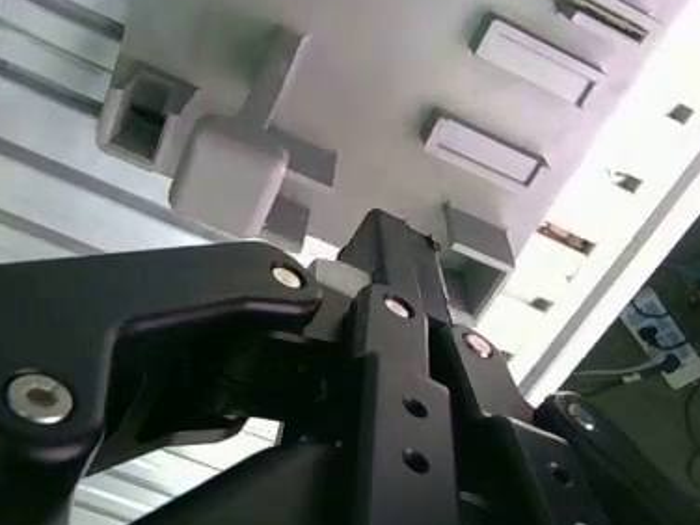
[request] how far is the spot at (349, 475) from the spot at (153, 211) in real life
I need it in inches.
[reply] 12.7 inches
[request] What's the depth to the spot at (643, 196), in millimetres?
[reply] 371 millimetres
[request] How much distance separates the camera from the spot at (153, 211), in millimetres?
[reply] 383 millimetres
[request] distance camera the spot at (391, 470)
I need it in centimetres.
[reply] 8.1 centimetres
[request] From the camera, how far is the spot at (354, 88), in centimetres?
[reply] 34.1 centimetres
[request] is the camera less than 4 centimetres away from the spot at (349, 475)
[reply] no
